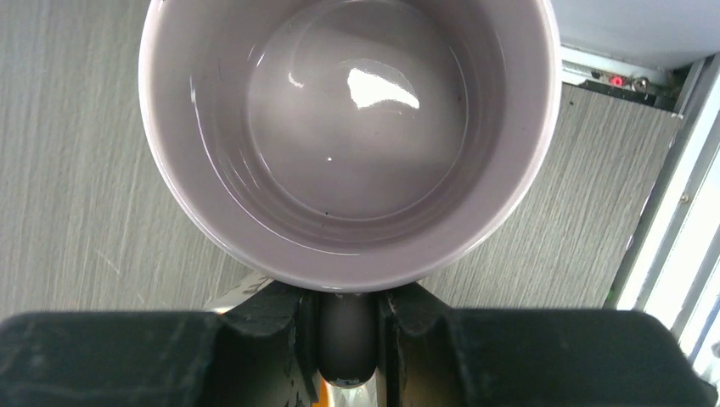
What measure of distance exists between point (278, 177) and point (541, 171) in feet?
0.67

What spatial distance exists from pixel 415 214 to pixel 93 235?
30.8 cm

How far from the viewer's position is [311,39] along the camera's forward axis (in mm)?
134

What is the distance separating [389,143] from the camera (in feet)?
0.46

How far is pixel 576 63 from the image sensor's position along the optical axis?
0.28m

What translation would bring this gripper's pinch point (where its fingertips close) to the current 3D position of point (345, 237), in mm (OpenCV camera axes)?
(0, -8, -26)

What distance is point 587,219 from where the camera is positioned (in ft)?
0.86

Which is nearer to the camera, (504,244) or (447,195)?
(447,195)

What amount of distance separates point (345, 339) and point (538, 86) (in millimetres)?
82

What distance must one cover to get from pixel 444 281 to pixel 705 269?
179 mm

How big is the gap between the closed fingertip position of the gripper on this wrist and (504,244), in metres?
0.17

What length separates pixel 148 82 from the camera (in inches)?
3.30

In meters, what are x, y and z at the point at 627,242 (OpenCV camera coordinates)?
(0.194, 0.024, 0.259)

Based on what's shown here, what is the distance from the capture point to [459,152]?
134 millimetres

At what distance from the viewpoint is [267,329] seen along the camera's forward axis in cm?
6.5

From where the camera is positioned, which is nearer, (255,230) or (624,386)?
(624,386)

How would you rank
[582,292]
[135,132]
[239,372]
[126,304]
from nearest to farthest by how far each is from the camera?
[239,372] < [582,292] < [135,132] < [126,304]

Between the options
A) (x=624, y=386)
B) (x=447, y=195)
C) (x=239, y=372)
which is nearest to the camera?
(x=624, y=386)

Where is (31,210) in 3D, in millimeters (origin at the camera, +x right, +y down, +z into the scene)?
(-284, 2, 318)

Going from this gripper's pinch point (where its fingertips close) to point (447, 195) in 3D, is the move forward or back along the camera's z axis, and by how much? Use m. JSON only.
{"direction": "back", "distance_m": 0.027}

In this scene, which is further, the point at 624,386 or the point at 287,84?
the point at 287,84

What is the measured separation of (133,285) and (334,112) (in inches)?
10.78

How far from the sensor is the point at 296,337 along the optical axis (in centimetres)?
8.1

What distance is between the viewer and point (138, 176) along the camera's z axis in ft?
0.99

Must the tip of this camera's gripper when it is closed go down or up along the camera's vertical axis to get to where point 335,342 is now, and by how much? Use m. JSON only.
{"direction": "down", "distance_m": 0.020}

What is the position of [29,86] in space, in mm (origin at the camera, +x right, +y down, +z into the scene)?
(-272, -101, 303)

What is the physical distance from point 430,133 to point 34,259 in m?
0.37
